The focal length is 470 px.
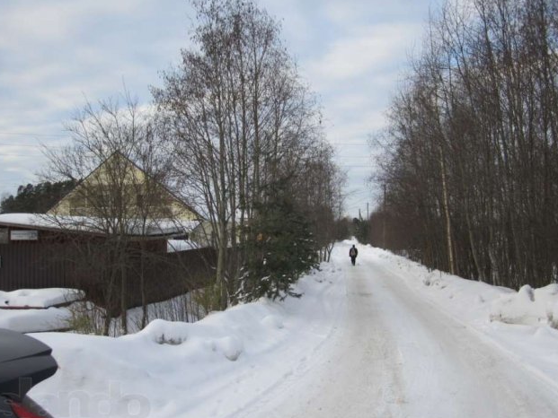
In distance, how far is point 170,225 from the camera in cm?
2019

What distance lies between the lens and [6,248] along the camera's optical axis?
2096 centimetres

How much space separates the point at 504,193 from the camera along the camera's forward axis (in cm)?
1374

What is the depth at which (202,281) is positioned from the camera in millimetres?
16239

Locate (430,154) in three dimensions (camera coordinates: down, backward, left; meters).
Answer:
(-2.30, -20.06, -6.43)

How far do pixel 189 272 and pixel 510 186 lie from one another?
36.2 ft

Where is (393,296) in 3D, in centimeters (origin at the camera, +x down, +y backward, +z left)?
(311, -1677, -405)

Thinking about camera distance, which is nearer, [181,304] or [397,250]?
[181,304]

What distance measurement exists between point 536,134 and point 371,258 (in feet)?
128

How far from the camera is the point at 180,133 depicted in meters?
15.5

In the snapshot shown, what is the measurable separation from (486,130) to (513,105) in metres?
1.69

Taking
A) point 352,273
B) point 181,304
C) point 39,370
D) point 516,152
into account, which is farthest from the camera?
point 352,273

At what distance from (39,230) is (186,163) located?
9.04 metres

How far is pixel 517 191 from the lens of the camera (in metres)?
12.9

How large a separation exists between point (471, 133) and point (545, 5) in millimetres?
4682

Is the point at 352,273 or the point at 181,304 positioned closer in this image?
the point at 181,304

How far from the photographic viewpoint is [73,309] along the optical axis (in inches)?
620

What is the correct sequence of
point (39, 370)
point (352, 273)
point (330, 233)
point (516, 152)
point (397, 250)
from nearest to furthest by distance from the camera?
point (39, 370) → point (516, 152) → point (352, 273) → point (330, 233) → point (397, 250)

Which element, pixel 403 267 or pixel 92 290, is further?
pixel 403 267

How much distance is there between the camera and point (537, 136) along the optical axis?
1229 centimetres

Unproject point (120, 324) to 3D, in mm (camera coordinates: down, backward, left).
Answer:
(4304, -17557, 5895)

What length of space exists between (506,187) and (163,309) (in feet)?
42.2

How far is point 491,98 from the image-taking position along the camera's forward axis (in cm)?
1356
